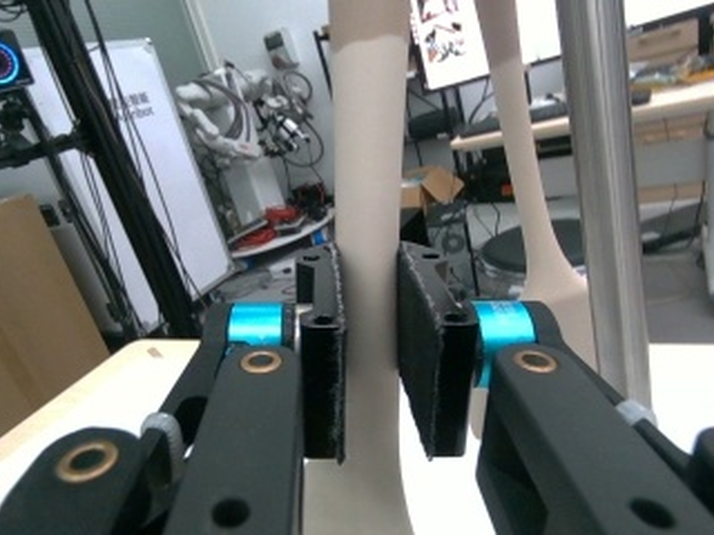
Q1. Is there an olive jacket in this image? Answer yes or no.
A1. no

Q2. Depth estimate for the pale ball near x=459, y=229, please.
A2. This image doesn't seem to have a pale ball in it.

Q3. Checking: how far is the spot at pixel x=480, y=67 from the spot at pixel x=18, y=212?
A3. 186 cm

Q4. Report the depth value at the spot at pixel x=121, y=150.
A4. 142 cm

